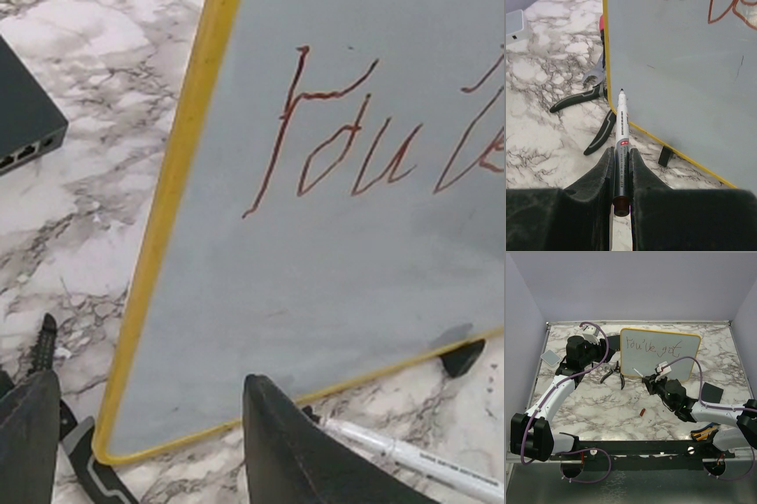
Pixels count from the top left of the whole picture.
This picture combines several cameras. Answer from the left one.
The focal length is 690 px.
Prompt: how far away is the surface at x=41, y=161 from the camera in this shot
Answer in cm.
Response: Around 40.5 cm.

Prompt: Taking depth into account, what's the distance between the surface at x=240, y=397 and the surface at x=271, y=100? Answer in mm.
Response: Just about 190 mm.

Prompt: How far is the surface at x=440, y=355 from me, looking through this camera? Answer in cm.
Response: Close to 46.8 cm.

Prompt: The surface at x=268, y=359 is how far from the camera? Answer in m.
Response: Maybe 0.323 m.

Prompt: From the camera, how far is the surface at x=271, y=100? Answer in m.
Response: Maybe 0.189 m.

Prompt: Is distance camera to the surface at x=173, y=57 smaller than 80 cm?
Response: Yes

